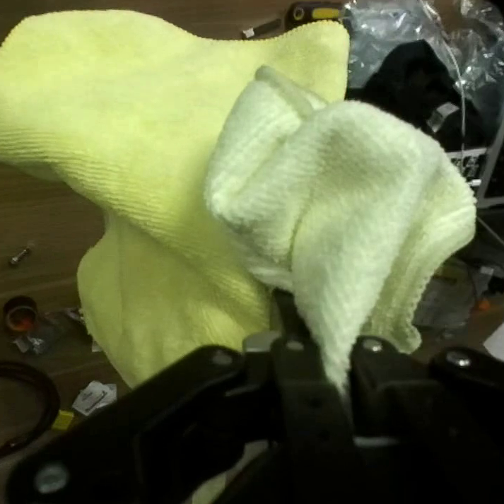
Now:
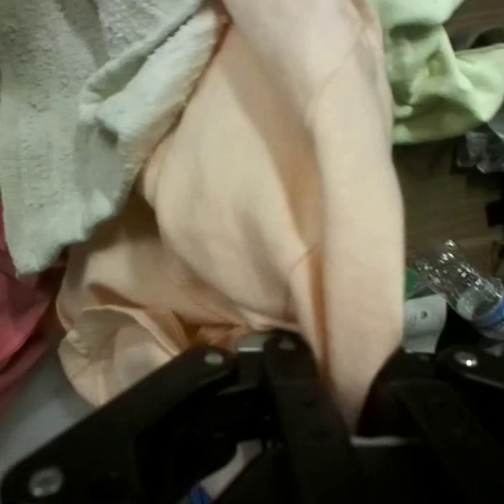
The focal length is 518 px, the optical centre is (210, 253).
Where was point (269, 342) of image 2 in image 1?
on the gripper
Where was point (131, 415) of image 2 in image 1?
on the gripper
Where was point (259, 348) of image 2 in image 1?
on the gripper
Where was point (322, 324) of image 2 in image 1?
moved
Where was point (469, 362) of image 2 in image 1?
on the gripper
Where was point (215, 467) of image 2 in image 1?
on the gripper
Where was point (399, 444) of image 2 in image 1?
on the gripper
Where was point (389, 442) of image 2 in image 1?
on the gripper
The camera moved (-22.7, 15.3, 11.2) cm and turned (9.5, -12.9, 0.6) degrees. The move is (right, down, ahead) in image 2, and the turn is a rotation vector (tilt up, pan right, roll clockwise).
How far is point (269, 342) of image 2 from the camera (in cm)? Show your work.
In image 1: it moves with the camera, so can't triangulate
Estimated depth ~ 13.2 cm
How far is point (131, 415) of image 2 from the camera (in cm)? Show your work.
In image 1: it moves with the camera, so can't triangulate
Estimated depth ~ 10.0 cm
